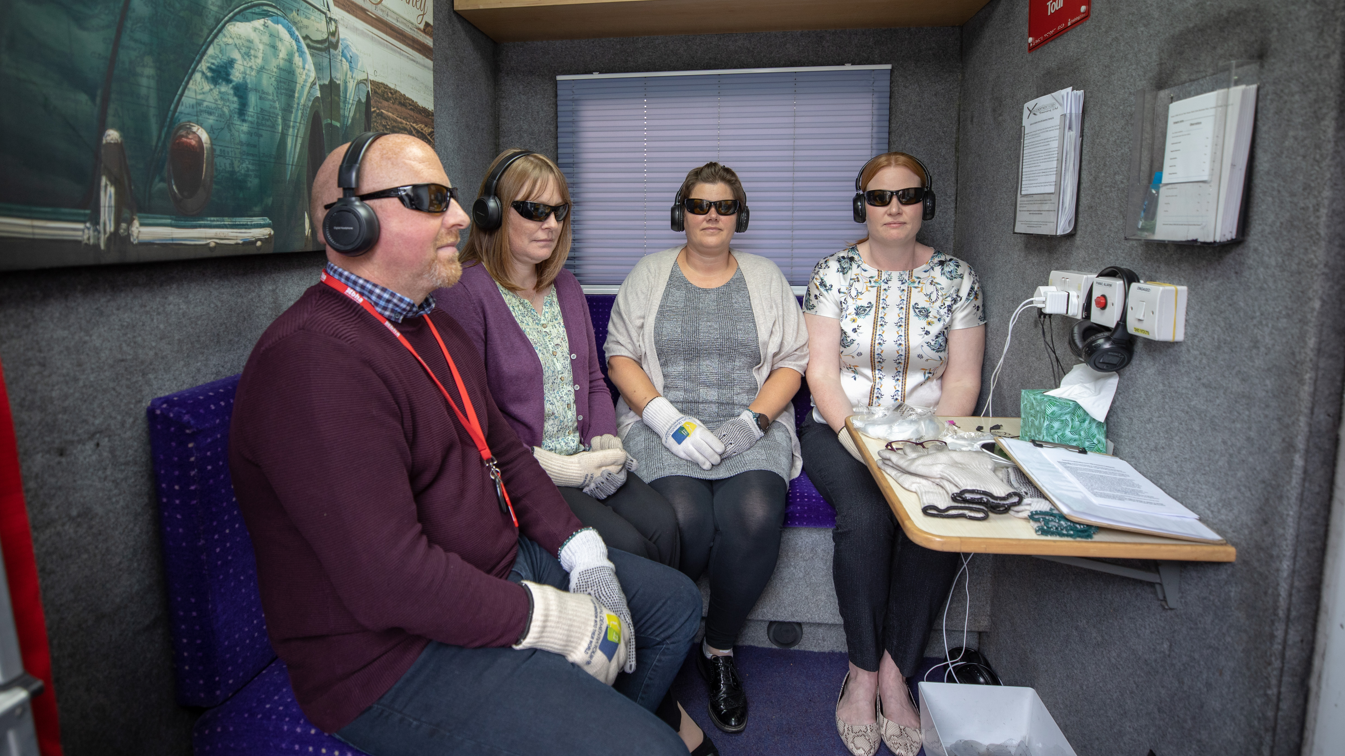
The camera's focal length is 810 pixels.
Operator: Which one's further back, pixel [739, 568] or the white knit glove near [597, 581]?
Robot: Pixel [739, 568].
Operator: Find how much deeper the printed document near [1049, 164] is than the red lanyard near [460, 388] in this image.
Robot: About 0.35 metres.
Operator: Between the printed document near [1049, 164] and the clipboard with papers near [1105, 491], what's the distance?
Robot: About 0.65 metres.
Operator: So how far away from us is pixel [1271, 367] in this picture?
Robot: About 0.96 metres.
Operator: dist the white knit glove near [597, 581] to the red lanyard near [460, 388]?
Robot: About 0.33 metres.
Operator: need distance pixel [739, 568] to the dark wraparound sunglasses near [415, 196]
Robot: About 0.89 metres.
Operator: Can you estimate how far pixel [1322, 16] is from pixel [793, 611]?
Robot: About 1.27 metres.
